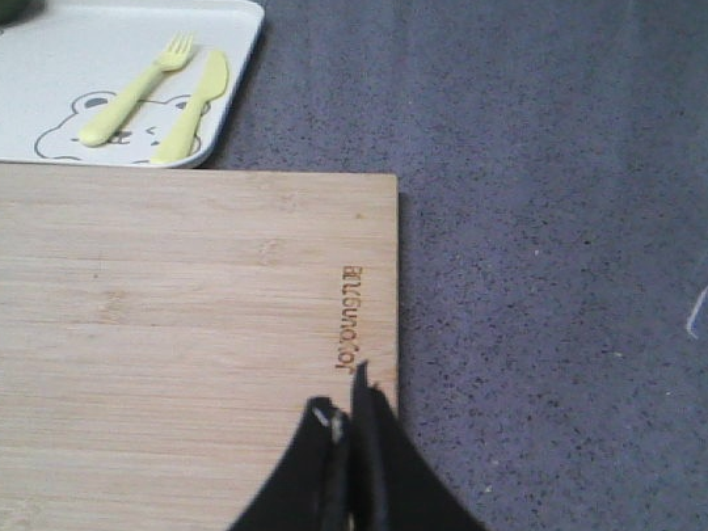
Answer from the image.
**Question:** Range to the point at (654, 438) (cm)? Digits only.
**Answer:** 29.0

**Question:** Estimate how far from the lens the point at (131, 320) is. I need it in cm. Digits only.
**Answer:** 31.5

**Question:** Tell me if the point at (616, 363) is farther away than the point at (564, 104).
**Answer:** no

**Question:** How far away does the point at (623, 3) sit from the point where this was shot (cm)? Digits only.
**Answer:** 63.3

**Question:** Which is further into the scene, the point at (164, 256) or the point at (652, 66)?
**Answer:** point at (652, 66)

